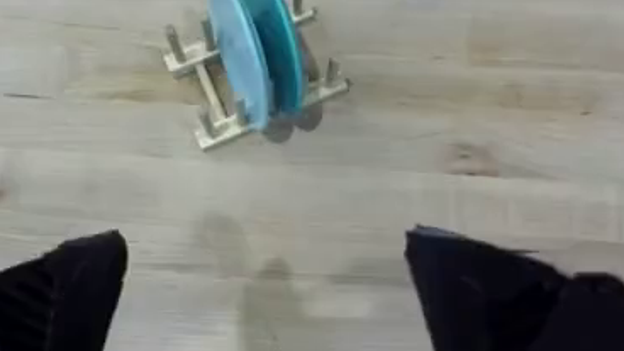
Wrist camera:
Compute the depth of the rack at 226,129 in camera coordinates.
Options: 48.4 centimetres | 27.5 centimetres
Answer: 48.4 centimetres
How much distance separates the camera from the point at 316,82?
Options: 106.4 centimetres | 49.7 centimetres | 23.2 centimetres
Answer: 49.7 centimetres
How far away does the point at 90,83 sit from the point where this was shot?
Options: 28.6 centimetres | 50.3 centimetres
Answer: 50.3 centimetres
